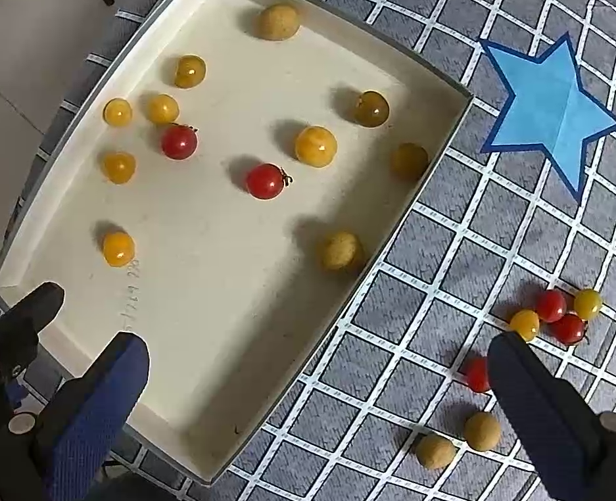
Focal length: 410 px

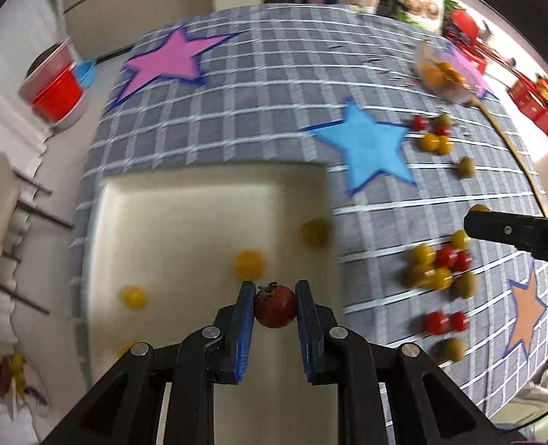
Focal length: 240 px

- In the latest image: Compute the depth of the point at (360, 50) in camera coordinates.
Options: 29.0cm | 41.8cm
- 29.0cm
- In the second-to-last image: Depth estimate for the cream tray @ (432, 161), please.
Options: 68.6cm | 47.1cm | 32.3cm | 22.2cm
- 22.2cm
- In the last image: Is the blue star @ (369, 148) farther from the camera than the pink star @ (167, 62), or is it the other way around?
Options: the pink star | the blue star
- the pink star
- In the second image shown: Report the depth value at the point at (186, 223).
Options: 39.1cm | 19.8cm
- 19.8cm
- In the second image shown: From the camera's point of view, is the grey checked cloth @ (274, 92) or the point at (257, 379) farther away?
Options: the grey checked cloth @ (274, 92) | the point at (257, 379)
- the grey checked cloth @ (274, 92)
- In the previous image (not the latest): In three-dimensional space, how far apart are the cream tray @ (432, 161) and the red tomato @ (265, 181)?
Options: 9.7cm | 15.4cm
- 9.7cm
